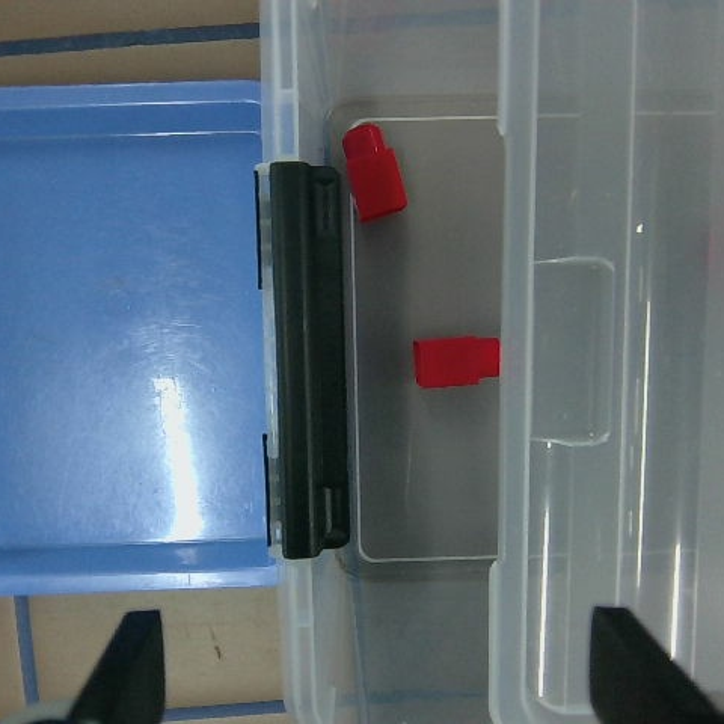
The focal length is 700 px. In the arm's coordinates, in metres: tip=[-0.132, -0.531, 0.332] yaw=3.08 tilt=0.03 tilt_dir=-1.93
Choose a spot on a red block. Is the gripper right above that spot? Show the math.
Red block: at (451, 361)
Where the gripper would land: (351, 460)
Offset right in the image ≈ 0.070 m
Offset up in the image ≈ 0.035 m
Image right, in the arm's axes = (cos(yaw), sin(yaw)) = (cos(3.08), sin(3.08)) = (-0.998, 0.062)
Image up, in the arm's axes = (-sin(yaw), cos(yaw)) = (-0.062, -0.998)
Move = offset right · image right + offset up · image up = 0.070 · (-0.998, 0.062) + 0.035 · (-0.062, -0.998) = (-0.072, -0.031) m
Goal = tip + move = (-0.132, -0.531) + (-0.072, -0.031) = (-0.204, -0.562) m
Length of the move = √((-0.072)² + (-0.031)²) = 0.078 m
Lined up (within 0.02 m)? 0.078 ≥ 0.02, so no
